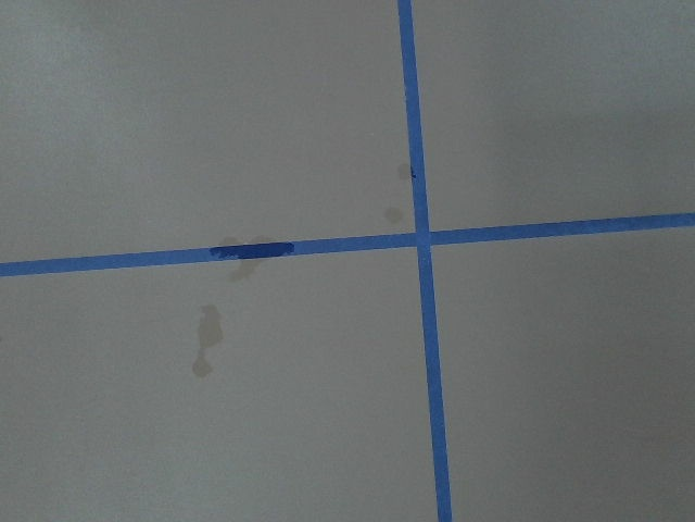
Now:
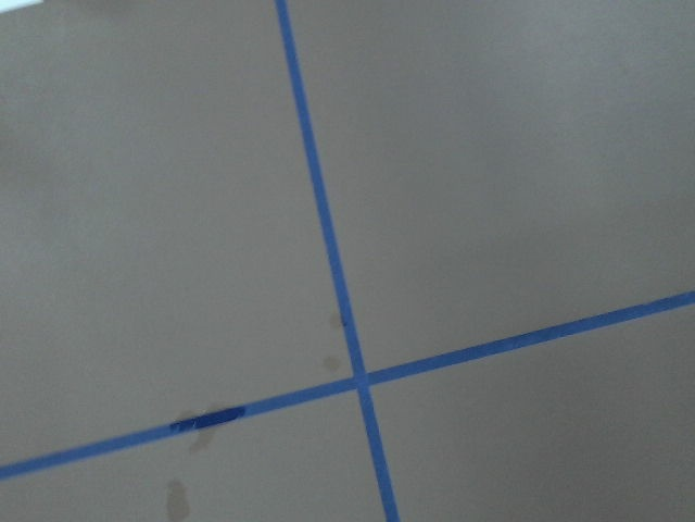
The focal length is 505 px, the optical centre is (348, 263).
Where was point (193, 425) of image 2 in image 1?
[236, 254]
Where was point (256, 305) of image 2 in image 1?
[322, 137]
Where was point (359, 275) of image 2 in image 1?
[441, 124]
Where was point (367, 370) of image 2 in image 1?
[431, 228]
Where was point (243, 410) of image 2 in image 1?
[292, 247]
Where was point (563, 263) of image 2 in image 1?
[668, 150]
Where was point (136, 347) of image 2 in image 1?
[184, 161]
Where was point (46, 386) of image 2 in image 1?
[82, 186]
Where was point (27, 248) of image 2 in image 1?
[75, 31]
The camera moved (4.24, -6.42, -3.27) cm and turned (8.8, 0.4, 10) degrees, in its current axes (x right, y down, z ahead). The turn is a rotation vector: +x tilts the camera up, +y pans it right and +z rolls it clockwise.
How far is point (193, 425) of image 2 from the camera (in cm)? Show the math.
Same point in image 1: (236, 254)
Lens distortion: small
With the camera's turn undone = (236, 254) rotated by (-8.8, -0.4, -10) degrees = (238, 352)
Disparity in y = 352 - 425 = -73 px
Pixels from centre = 352 - 263 = 89 px
Depth = (focal length * move down - pixels from centre * move ahead) / disparity = (505 * (-6.42) - 89 * (-3.27)) / (-73) = (-3242.1 - (-291.03)) / (-73) = -2951.07 / (-73) = 40.4 cm
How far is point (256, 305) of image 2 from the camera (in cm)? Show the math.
Same point in image 1: (322, 137)
Lens distortion: small
With the camera's turn undone = (322, 137) rotated by (-8.8, -0.4, -10) degrees = (305, 223)
Disparity in y = 223 - 305 = -82 px
Pixels from centre = 223 - 263 = -40 px
Depth = (focal length * move down - pixels from centre * move ahead) / disparity = (505 * (-6.42) - (-40) * (-3.27)) / (-82) = (-3242.1 - 130.8) / (-82) = -3372.9 / (-82) = 41.1 cm
